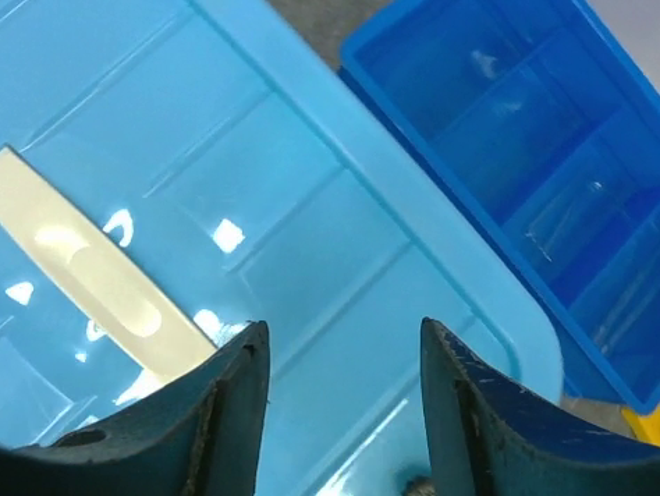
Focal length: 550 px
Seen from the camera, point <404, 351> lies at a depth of 24.4 cm.
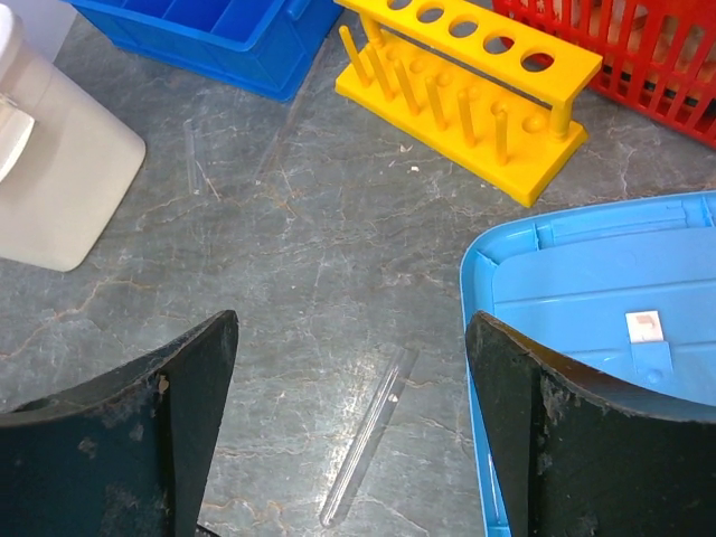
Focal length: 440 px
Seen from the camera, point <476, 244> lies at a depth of 34.5 cm.
